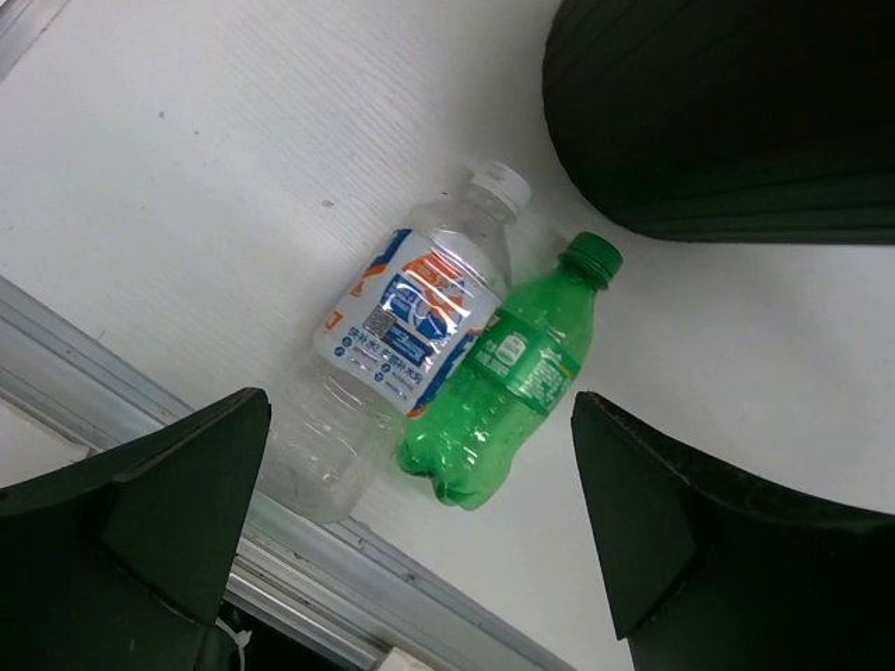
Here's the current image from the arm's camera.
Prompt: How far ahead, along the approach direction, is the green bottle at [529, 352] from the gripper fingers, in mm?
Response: 86

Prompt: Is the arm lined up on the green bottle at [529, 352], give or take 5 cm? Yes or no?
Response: no

